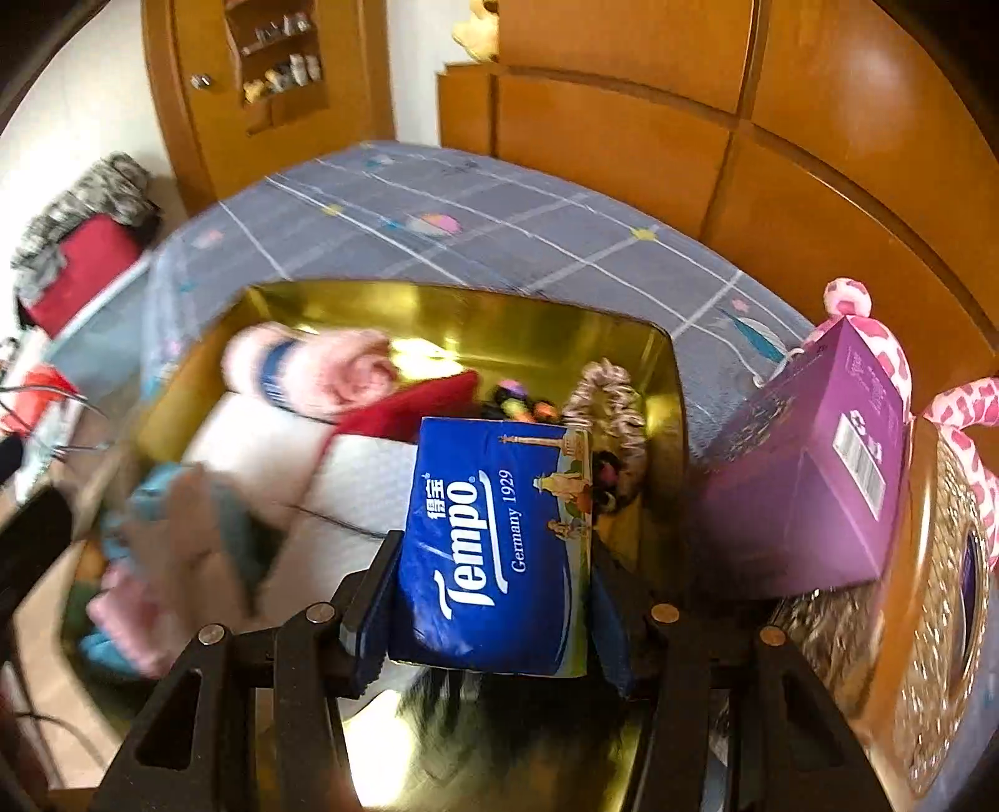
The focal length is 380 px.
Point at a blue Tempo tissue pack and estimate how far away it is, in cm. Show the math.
Position in the image: (494, 562)
Edge pixels: (402, 540), (589, 552)
Size in the image = sqrt((589 - 402)^2 + (552 - 540)^2) = 187 px
True size: about 5.2 cm
Depth = focal length * true size / size in the image = 380 * 5.2 / 187 = 10.6 cm
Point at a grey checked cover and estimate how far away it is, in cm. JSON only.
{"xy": [369, 210], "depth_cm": 38.6}
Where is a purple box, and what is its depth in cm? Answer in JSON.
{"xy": [796, 506], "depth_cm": 9.2}
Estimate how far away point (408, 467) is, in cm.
12.8
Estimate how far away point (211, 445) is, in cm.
17.7
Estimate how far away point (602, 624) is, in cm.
8.7
